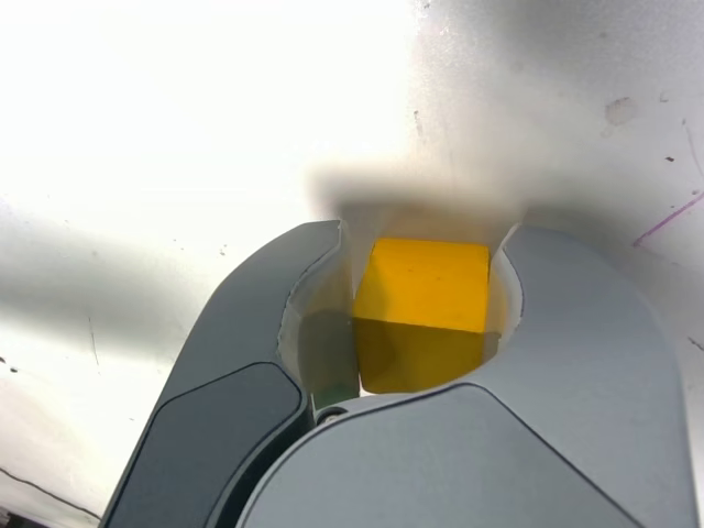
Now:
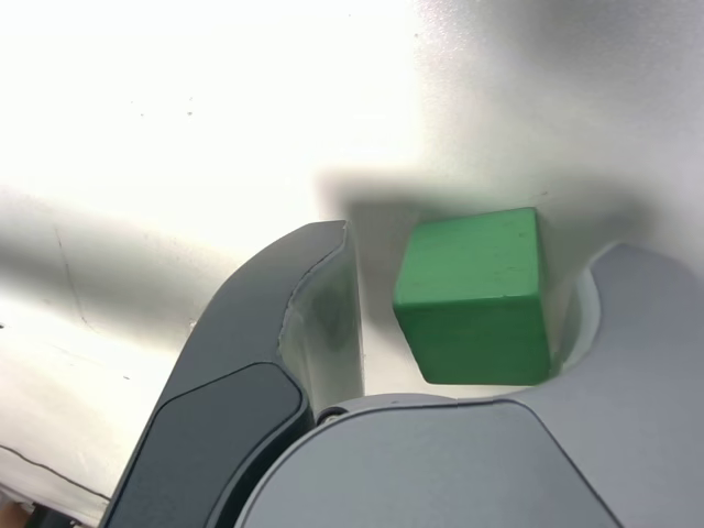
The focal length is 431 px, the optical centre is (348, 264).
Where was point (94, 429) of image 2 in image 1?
[88, 455]
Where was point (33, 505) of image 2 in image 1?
[8, 515]
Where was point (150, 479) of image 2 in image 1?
on the gripper
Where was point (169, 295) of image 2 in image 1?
hidden
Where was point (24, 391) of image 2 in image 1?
[23, 420]
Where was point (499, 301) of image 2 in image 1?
hidden
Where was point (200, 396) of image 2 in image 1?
on the gripper
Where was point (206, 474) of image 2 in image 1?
on the gripper
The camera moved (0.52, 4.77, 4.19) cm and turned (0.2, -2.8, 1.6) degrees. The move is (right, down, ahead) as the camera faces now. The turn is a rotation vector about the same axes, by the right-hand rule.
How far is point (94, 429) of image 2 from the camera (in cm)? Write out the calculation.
In image 1: (88, 455)
Lens distortion: small
With the camera's turn undone = (88, 455) rotated by (-0.2, 2.8, -1.6) degrees = (121, 458)
Disparity in y = 458 - 429 = 29 px
Pixels from centre = 458 - 264 = 194 px
Depth = (focal length × move down - pixels from centre × move ahead) / disparity = (431 × 4.77 - 194 × 4.19) / 29 = (2055.87 - 812.86) / 29 = 1243.01 / 29 = 42.9 cm
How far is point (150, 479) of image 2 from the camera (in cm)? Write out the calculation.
In image 1: it moves with the camera, so can't triangulate
Depth ≈ 6.1 cm
